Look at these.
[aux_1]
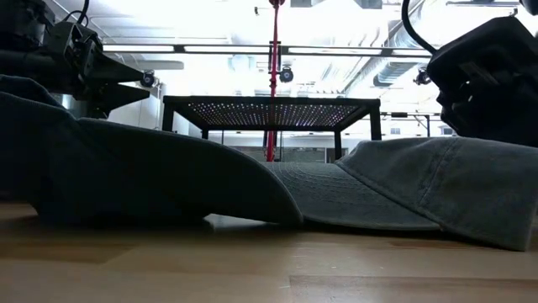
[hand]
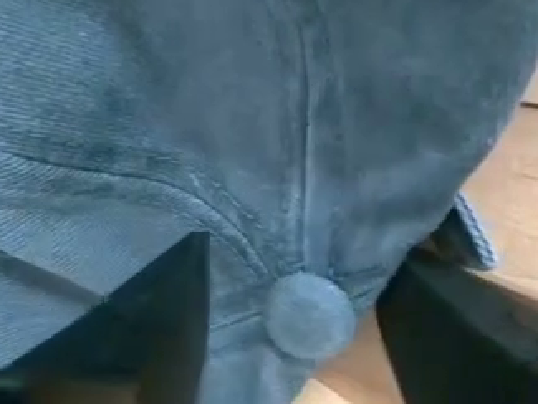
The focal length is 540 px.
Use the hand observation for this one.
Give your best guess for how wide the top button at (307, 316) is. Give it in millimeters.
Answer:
17 millimetres
